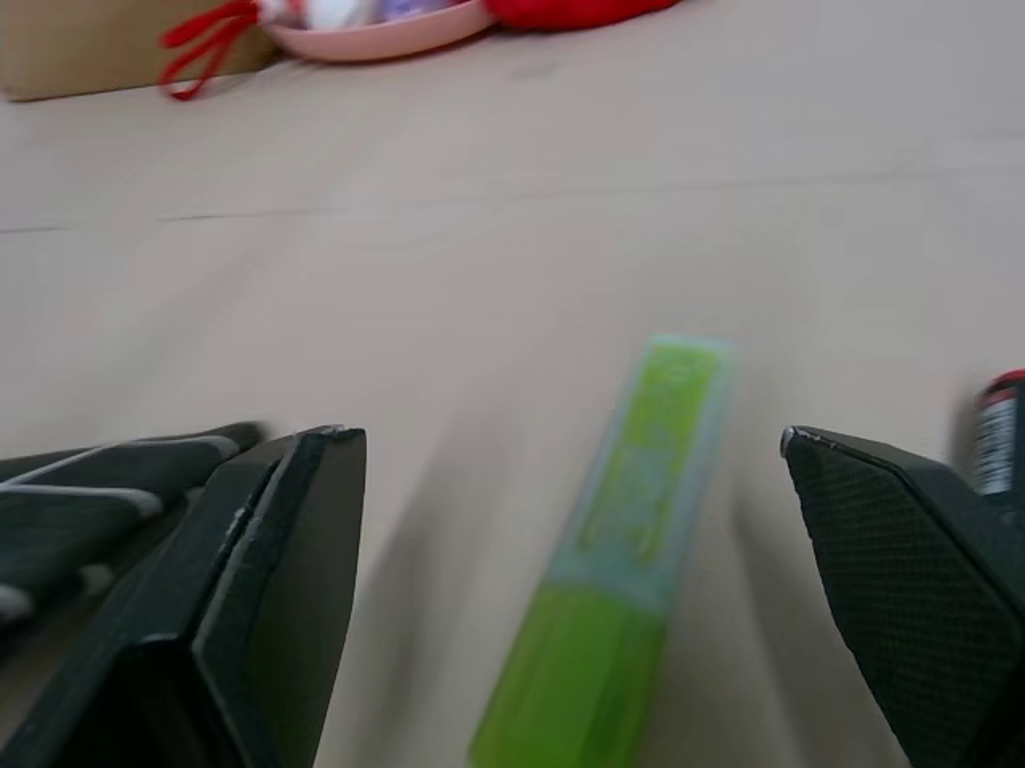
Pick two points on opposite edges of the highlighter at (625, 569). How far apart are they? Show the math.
Real span ~ 2.4 cm
Opposite edges: (559, 541), (673, 590)
Span in the image = sqrt((673 - 559)**2 + (590 - 541)**2) = 124 px
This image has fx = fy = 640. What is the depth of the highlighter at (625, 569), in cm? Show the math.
Distance from the camera = focal length * real span / span in the image = 640 * 2.4 / 124 = 12.4 cm
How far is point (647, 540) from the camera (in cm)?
12.2
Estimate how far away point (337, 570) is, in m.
0.082
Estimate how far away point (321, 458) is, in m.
0.077
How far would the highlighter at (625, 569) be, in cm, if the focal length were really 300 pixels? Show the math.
Distance from the camera = focal length * real span / span in the image = 300 * 2.4 / 124 = 5.8 cm
